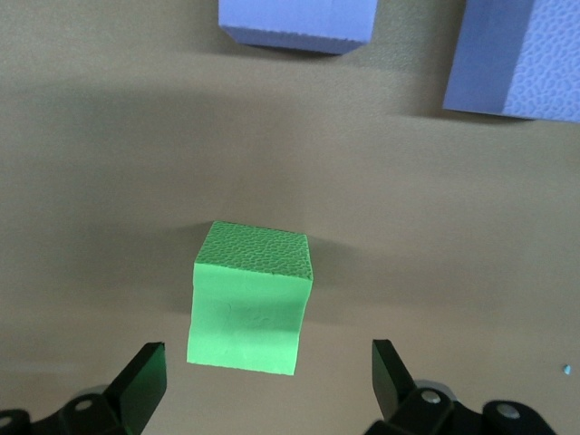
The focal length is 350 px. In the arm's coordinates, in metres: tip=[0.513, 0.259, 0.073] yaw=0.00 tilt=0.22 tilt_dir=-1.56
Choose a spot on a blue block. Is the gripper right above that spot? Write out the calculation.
Blue block: pixel (324, 26)
Spot straight below the gripper: (270, 323)
Offset right in the picture ≈ 0.025 m
Offset up in the picture ≈ 0.136 m
Picture right, in the arm's axes = (cos(yaw), sin(yaw)) = (cos(0.00), sin(0.00)) = (1.000, 0.000)
Picture up, in the arm's axes = (-sin(yaw), cos(yaw)) = (0.000, 1.000)
Move = offset right × picture right + offset up × picture up = 0.025 × (1.000, 0.000) + 0.136 × (0.000, 1.000) = (0.025, 0.136) m
Target = tip + move = (0.513, 0.259) + (0.025, 0.136) = (0.538, 0.395) m
Distance to move = √(0.025² + 0.136²) = 0.138 m
Lined up (within 0.02 m)? 0.138 ≥ 0.02, so no
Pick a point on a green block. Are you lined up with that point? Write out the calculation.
Green block: pixel (252, 271)
Spot straight below the gripper: (270, 323)
Offset right in the picture ≈ -0.008 m
Offset up in the picture ≈ 0.029 m
Picture right, in the arm's axes = (cos(yaw), sin(yaw)) = (cos(0.00), sin(0.00)) = (1.000, 0.000)
Picture up, in the arm's axes = (-sin(yaw), cos(yaw)) = (0.000, 1.000)
Move = offset right × picture right + offset up × picture up = -0.008 × (1.000, 0.000) + 0.029 × (0.000, 1.000) = (-0.008, 0.029) m
Target = tip + move = (0.513, 0.259) + (-0.008, 0.029) = (0.505, 0.288) m
Distance to move = √((-0.008)² + 0.029²) = 0.030 m
Lined up (within 0.02 m)? 0.030 ≥ 0.02, so no
